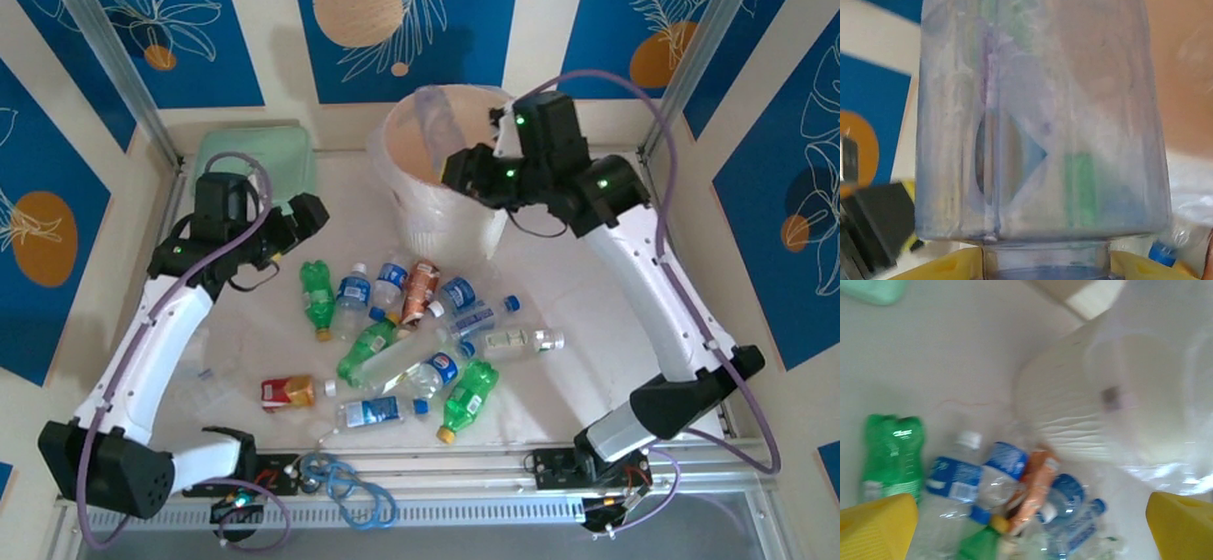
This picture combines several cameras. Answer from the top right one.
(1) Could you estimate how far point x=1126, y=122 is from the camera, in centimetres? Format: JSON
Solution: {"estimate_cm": 8.0}
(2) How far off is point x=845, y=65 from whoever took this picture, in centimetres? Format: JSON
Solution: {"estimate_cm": 68.5}
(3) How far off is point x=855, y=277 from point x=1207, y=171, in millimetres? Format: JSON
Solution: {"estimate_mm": 251}
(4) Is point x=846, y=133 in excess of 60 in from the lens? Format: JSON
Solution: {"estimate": false}
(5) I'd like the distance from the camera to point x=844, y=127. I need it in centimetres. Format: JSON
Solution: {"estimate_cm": 68.9}
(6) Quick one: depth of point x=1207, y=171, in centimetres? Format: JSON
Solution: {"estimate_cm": 14.5}
